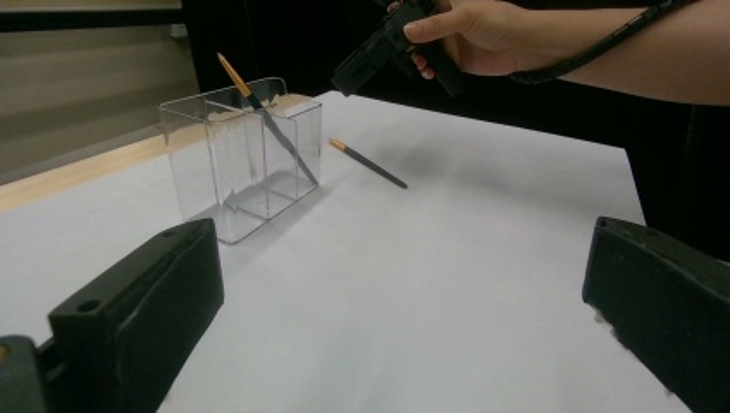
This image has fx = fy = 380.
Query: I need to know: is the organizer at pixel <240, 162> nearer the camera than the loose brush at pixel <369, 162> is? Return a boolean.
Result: True
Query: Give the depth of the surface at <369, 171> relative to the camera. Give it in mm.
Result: 428 mm.
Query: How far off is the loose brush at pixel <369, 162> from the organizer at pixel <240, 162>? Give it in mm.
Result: Just about 191 mm.
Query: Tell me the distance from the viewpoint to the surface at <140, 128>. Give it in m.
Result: Somewhere near 1.528 m.
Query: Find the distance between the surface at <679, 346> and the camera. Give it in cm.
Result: Roughly 6.7 cm from the viewpoint.
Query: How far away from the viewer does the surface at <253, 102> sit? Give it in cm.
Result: The camera is 33.2 cm from the surface at <253, 102>.
